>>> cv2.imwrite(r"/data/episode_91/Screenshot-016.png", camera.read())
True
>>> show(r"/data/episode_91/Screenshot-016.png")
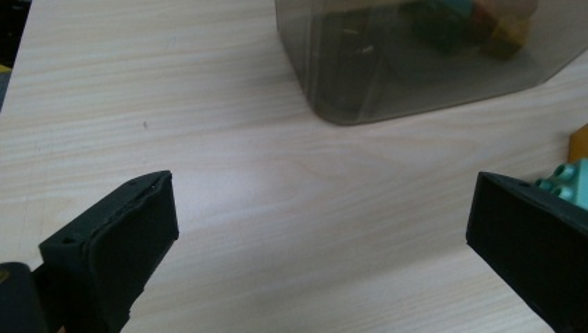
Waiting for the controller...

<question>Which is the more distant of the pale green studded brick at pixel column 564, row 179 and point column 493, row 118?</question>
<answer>point column 493, row 118</answer>
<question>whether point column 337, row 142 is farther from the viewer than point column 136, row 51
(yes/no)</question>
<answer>no</answer>
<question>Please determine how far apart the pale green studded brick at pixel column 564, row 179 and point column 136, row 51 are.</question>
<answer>29.3 centimetres</answer>
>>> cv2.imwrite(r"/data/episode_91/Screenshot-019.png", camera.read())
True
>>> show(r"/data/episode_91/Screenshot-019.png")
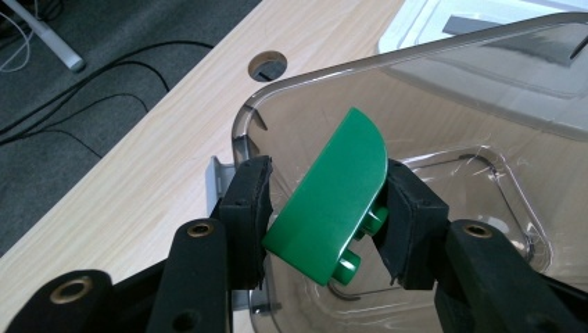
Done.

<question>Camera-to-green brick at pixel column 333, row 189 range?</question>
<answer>8.9 centimetres</answer>
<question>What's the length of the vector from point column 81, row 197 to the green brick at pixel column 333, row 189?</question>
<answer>35.4 centimetres</answer>
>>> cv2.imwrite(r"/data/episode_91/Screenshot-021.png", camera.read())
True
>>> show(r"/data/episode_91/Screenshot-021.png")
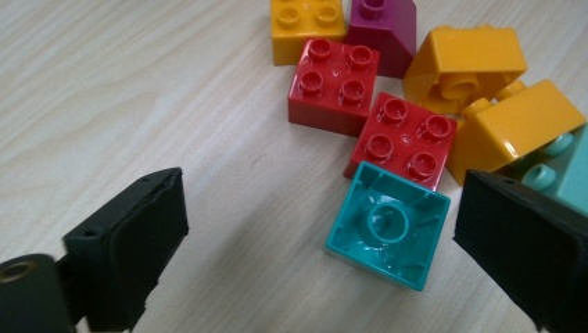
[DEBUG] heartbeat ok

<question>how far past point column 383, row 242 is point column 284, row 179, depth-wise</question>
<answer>2.7 centimetres</answer>
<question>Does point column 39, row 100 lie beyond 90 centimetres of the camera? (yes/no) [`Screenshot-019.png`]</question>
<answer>yes</answer>
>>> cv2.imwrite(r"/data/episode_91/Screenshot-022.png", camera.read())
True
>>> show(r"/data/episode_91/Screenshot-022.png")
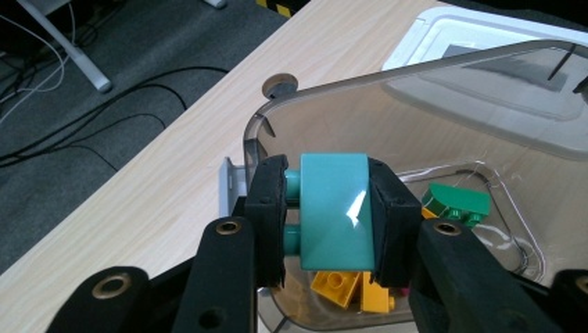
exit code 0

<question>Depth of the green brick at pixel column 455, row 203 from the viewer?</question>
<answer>25.3 centimetres</answer>
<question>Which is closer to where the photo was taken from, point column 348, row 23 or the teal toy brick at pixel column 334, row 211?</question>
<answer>the teal toy brick at pixel column 334, row 211</answer>
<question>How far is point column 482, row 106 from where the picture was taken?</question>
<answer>24.5 centimetres</answer>
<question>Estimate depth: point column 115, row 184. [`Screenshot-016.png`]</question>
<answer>17.5 centimetres</answer>
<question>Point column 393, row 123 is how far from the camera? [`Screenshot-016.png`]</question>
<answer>20.6 centimetres</answer>
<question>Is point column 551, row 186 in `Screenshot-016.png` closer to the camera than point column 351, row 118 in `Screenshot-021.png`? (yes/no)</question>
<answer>no</answer>
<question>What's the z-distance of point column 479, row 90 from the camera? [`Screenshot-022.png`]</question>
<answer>22.9 centimetres</answer>
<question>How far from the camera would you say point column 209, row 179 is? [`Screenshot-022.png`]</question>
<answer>35.3 centimetres</answer>
